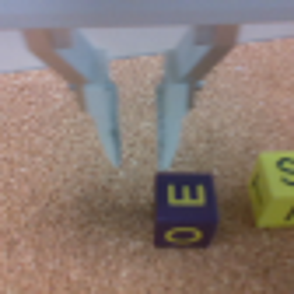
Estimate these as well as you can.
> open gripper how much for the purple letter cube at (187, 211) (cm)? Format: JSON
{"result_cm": 3.2}
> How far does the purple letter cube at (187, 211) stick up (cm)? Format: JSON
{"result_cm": 3.5}
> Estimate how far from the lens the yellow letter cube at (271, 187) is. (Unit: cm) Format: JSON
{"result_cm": 22.0}
